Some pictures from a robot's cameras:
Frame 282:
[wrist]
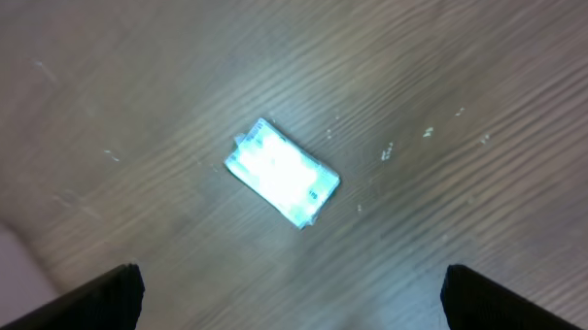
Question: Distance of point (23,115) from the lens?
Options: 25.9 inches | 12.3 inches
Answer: 12.3 inches

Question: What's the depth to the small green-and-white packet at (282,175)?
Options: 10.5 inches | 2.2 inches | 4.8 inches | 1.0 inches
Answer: 10.5 inches

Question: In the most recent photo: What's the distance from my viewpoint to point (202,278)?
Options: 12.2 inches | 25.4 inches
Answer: 12.2 inches

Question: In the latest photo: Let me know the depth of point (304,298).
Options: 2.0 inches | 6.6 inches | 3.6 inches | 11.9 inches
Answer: 11.9 inches

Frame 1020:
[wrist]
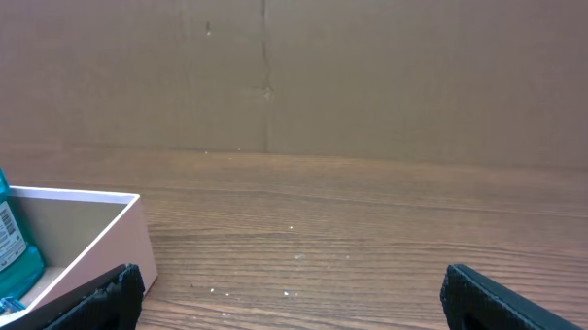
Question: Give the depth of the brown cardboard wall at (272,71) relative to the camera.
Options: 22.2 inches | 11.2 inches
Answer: 22.2 inches

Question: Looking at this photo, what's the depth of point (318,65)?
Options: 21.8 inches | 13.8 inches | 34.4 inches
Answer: 21.8 inches

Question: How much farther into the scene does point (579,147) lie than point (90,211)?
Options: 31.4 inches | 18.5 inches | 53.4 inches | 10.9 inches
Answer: 10.9 inches

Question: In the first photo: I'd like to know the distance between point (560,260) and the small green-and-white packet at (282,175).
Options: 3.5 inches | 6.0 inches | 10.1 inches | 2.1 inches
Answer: 10.1 inches

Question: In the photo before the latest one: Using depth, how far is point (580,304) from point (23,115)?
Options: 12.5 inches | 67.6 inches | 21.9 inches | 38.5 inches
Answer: 21.9 inches

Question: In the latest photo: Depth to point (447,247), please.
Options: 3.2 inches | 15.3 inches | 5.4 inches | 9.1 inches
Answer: 15.3 inches

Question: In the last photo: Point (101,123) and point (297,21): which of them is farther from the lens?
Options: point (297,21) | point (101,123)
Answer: point (101,123)

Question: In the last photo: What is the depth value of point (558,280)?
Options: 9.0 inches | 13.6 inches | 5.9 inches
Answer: 13.6 inches

